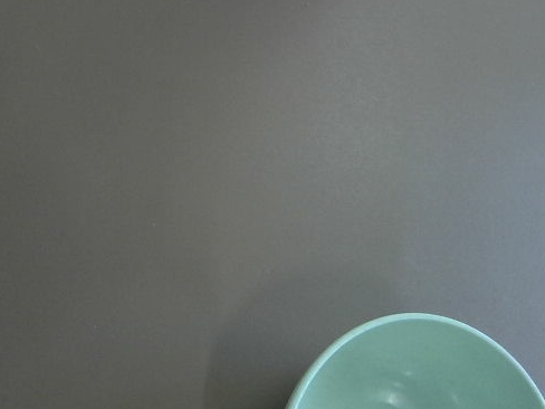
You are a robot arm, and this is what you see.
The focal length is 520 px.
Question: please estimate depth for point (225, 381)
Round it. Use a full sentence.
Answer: The distance from the camera to point (225, 381) is 26 cm.

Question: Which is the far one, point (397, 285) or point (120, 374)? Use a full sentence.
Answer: Of the pair point (397, 285) and point (120, 374), the one farther out is point (397, 285).

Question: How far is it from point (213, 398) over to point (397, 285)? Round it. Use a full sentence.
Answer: In the real scene, point (213, 398) and point (397, 285) are separated by 12 cm, point to point.

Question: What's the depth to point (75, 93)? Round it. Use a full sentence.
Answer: From the lens, point (75, 93) is about 29 cm away.

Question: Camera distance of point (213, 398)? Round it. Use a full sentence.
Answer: Seen from the camera, point (213, 398) lies at a depth of 26 cm.

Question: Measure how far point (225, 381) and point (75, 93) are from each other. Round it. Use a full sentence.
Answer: The estimated distance from point (75, 93) to point (225, 381) is 18 cm.

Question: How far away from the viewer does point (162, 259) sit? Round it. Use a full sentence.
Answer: The z-distance from the camera to point (162, 259) is 27 cm.

